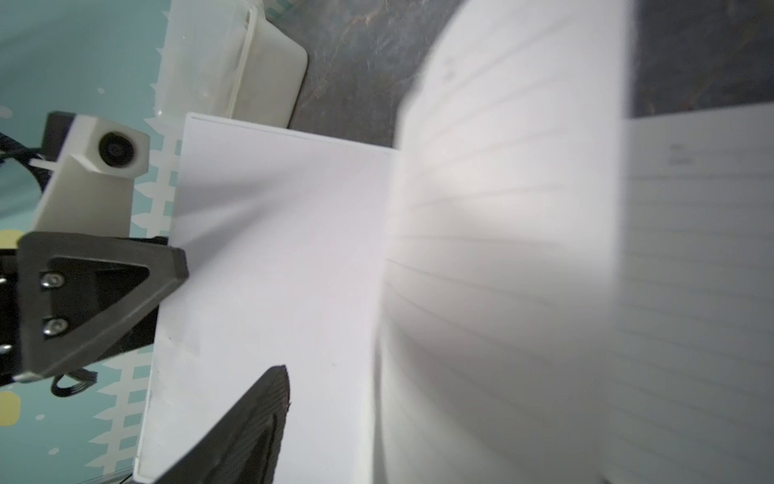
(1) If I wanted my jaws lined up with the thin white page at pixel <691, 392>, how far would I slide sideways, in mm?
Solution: 100 mm to the right
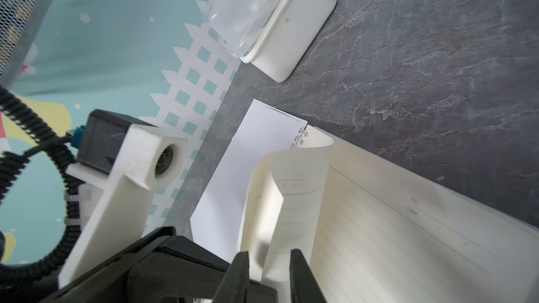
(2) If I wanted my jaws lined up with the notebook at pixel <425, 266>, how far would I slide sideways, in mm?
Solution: 95 mm to the right
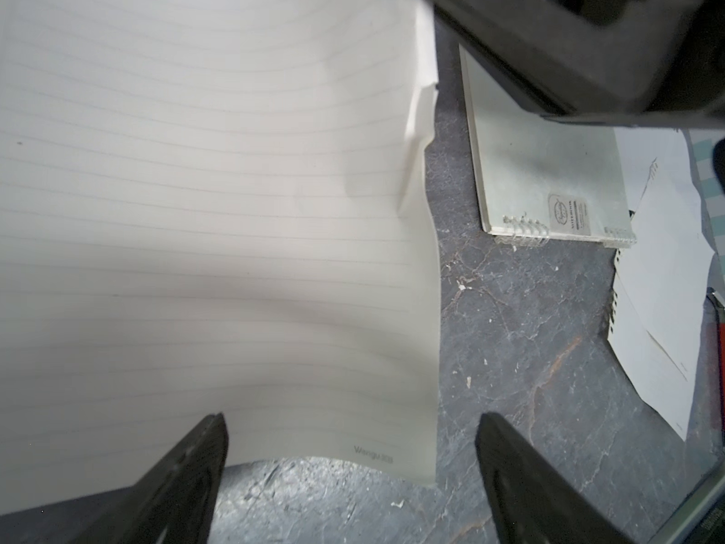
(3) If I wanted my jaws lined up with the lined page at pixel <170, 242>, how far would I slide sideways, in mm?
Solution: 72 mm to the left
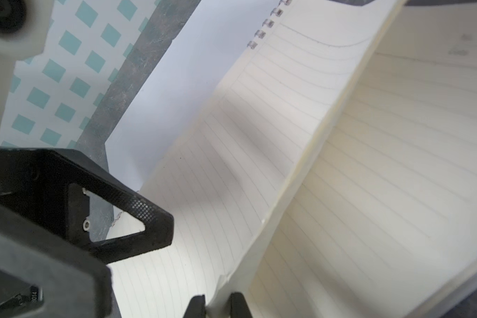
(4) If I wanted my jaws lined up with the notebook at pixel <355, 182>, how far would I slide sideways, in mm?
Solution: 67 mm to the right
